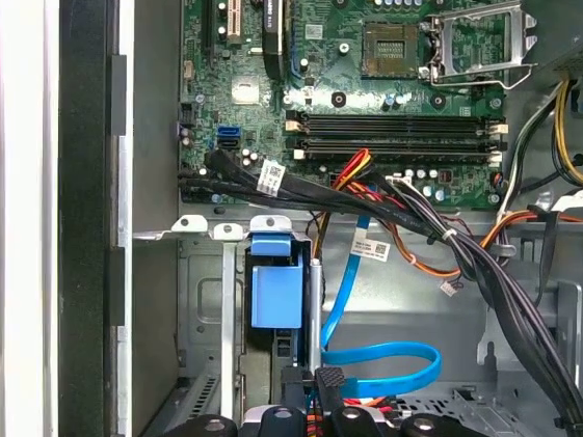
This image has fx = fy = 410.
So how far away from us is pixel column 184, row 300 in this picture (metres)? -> 0.323
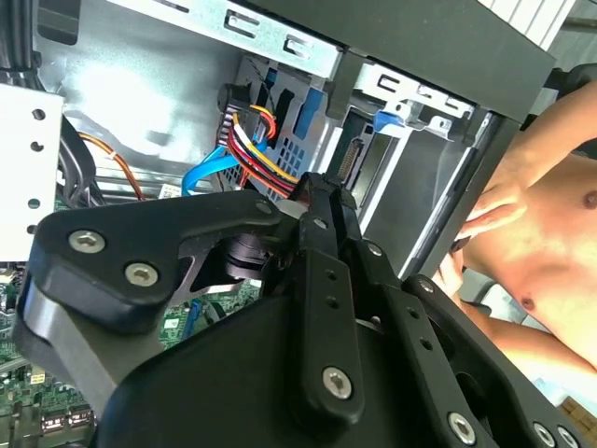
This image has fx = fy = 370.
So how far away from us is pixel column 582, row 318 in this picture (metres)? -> 0.641
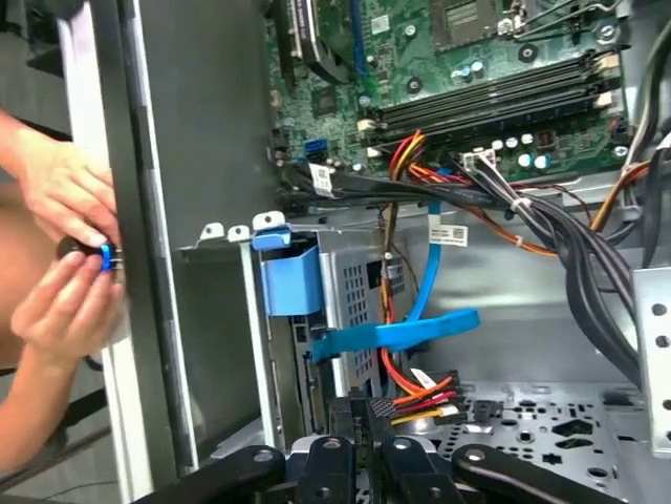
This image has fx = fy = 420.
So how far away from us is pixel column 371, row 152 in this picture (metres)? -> 0.292
